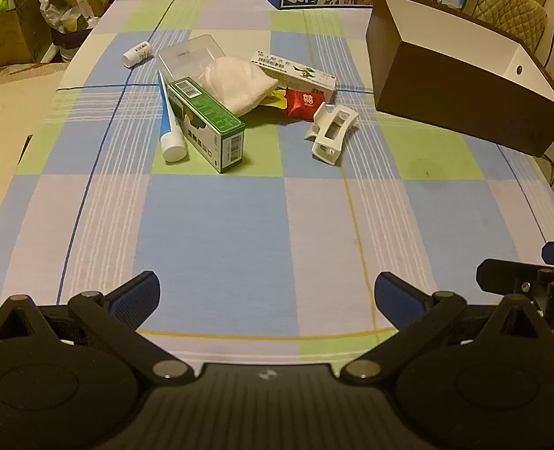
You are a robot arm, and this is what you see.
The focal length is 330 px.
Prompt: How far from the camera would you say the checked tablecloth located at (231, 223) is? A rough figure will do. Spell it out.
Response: thirteen inches

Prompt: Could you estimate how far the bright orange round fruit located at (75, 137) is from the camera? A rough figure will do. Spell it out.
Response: not in frame

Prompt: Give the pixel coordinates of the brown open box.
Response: (465, 91)

